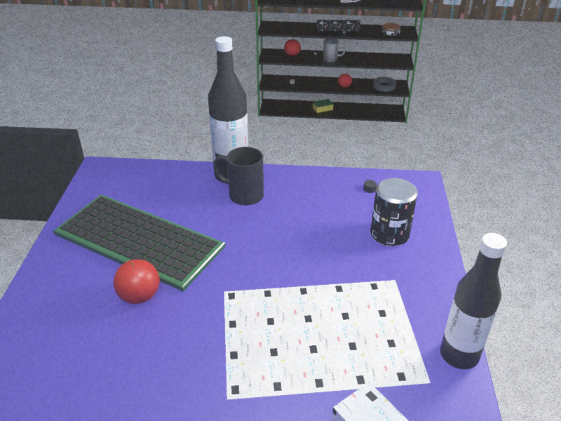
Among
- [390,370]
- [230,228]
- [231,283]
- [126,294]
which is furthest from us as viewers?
[230,228]

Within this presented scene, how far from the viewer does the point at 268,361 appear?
887 millimetres

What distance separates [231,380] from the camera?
861 millimetres

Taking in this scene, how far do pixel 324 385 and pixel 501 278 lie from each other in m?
1.465

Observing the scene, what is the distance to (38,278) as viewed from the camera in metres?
1.023

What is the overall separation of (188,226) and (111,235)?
145 mm

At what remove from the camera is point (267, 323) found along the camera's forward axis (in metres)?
0.946

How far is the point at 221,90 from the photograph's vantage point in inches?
44.06

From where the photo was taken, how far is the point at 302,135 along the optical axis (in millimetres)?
2884

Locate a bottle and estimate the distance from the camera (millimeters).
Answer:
[226,107], 1128 millimeters

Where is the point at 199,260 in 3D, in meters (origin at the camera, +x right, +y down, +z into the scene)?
(-0.143, 0.089, 1.038)

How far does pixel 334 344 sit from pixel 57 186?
65.03 inches

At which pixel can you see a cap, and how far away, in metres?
(369,186), 1.210 metres

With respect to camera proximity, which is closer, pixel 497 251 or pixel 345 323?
pixel 497 251

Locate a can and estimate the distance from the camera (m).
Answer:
(393, 212), 1.033 m

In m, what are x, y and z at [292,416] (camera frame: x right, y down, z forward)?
(0.016, 0.286, 0.816)

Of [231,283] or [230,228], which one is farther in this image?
[230,228]

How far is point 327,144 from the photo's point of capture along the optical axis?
2.815 m

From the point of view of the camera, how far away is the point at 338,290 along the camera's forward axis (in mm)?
1003

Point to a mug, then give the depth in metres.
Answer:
(243,177), 1.140 metres

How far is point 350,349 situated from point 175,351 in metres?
0.269
